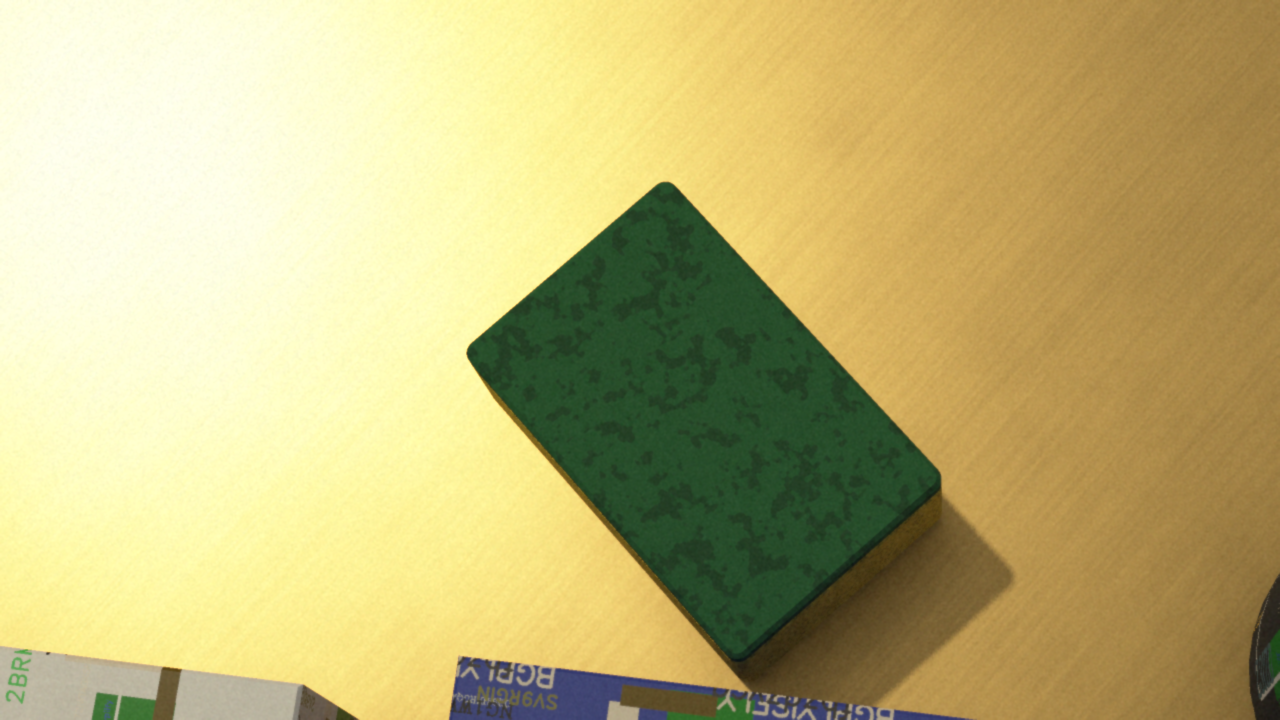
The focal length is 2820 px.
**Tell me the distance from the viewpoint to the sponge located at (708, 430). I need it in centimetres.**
58.4 cm.

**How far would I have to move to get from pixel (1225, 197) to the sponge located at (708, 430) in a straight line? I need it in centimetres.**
13.1 cm.

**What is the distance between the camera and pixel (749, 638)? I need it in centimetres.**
57.2 cm.

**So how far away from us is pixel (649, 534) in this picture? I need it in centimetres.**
57.9 cm.

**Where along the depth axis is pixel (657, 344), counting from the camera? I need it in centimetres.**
58.9 cm.

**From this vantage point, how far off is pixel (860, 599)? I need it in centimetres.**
60.8 cm.

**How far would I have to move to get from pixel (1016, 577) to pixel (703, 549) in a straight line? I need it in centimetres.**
7.4 cm.

